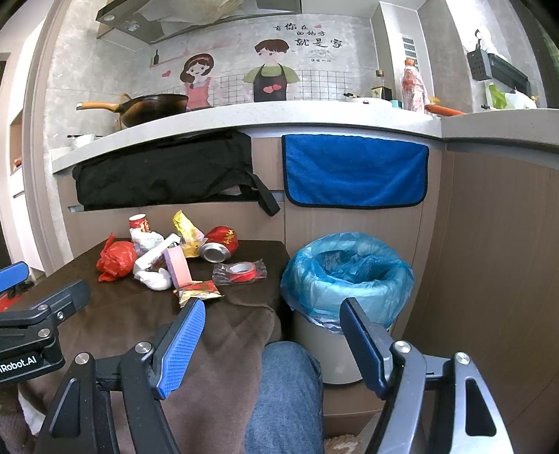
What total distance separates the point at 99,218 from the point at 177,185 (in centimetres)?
38.3

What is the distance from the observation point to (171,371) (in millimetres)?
64

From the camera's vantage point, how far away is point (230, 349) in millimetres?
245

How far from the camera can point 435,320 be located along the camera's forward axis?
1.530 ft

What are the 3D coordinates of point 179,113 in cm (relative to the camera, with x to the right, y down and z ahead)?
(-41.9, -49.0, 81.9)

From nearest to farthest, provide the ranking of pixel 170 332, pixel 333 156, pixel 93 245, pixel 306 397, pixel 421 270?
pixel 170 332 < pixel 306 397 < pixel 333 156 < pixel 421 270 < pixel 93 245

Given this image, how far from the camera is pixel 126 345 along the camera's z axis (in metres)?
0.226

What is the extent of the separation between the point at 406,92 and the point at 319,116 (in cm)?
47.7

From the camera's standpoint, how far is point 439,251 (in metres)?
0.491

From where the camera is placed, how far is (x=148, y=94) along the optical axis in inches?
39.17

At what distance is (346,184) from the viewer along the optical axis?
0.509 meters

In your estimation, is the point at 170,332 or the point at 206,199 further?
the point at 206,199

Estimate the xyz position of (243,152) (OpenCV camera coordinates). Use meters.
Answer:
(-0.083, -0.175, 0.514)

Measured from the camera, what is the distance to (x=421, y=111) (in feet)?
2.023

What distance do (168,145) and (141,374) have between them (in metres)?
0.603

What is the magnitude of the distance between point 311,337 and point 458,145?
1.795 ft

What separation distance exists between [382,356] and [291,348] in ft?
0.888

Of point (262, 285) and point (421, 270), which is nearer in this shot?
point (262, 285)

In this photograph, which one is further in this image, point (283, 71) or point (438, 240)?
point (283, 71)

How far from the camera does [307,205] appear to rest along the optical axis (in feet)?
1.764

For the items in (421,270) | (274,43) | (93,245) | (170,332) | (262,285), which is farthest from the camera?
(274,43)

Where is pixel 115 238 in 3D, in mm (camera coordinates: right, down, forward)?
(-536, 32, 612)

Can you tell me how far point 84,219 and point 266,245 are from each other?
718mm
